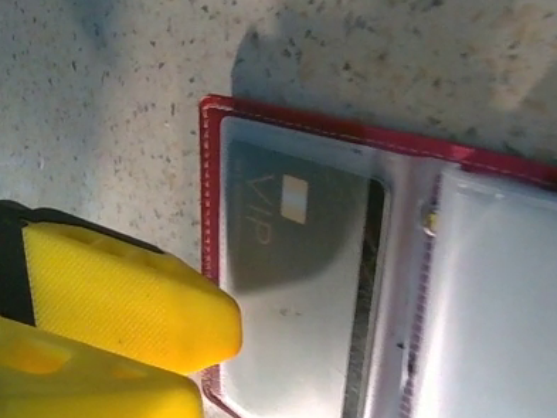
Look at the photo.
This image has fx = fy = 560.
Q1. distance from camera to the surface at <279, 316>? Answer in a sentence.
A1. Its depth is about 0.148 metres.

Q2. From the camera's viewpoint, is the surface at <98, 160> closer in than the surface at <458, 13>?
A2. No

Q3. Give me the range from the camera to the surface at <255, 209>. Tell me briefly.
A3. 0.149 metres or so.

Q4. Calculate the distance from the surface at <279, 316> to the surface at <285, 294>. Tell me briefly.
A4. 0.007 metres

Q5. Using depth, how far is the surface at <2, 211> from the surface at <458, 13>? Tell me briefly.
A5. Somewhere around 0.124 metres.

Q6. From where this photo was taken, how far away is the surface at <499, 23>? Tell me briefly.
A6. Somewhere near 0.101 metres.

